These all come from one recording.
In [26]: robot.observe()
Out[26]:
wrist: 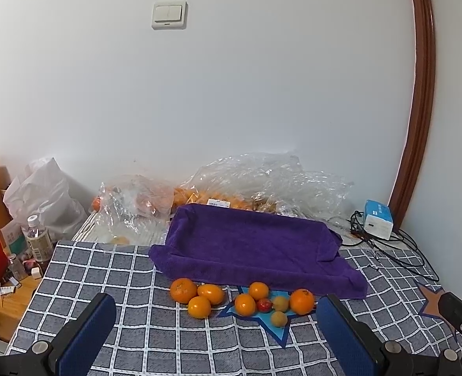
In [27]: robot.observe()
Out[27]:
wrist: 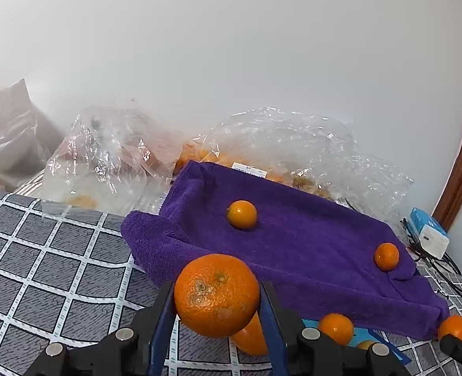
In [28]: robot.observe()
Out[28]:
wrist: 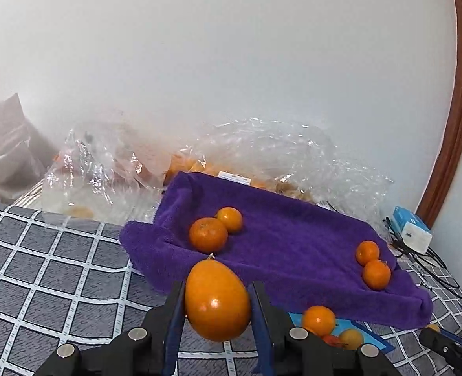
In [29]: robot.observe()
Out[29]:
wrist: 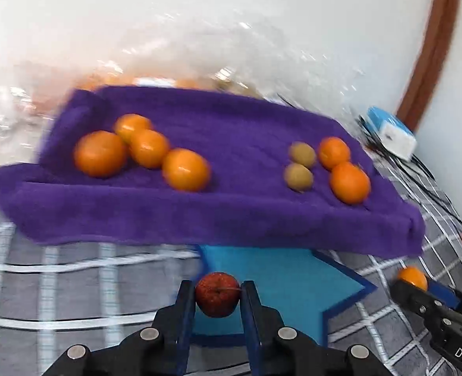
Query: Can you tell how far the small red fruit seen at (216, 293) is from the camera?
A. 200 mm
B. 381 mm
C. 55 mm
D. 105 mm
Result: D
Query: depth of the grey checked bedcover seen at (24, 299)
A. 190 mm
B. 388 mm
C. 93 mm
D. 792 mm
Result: C
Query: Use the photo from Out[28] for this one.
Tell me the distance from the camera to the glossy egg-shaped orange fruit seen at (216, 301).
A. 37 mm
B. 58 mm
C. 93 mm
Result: C
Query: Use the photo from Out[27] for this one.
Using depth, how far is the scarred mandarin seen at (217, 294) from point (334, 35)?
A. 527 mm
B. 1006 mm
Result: A
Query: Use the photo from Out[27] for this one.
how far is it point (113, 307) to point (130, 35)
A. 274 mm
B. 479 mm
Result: B
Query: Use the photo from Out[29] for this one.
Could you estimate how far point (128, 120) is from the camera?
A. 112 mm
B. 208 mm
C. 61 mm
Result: B
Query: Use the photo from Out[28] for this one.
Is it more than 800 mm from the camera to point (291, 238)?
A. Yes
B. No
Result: B
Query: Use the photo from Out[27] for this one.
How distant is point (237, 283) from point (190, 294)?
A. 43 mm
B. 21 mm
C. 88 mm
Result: B
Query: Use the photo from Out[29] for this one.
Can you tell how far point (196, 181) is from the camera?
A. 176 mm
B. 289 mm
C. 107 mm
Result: A
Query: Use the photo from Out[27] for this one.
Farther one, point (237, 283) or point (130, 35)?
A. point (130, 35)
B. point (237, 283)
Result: A
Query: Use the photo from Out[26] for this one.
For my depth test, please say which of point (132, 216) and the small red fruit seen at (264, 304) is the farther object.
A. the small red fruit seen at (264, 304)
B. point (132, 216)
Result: B
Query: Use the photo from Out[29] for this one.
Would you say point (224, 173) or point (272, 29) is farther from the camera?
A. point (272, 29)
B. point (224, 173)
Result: A
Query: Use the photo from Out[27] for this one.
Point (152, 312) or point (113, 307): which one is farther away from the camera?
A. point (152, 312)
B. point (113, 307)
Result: B
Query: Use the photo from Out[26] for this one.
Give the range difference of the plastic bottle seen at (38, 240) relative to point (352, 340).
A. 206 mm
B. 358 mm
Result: B
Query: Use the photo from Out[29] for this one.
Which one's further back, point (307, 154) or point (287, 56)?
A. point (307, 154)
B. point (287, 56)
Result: B
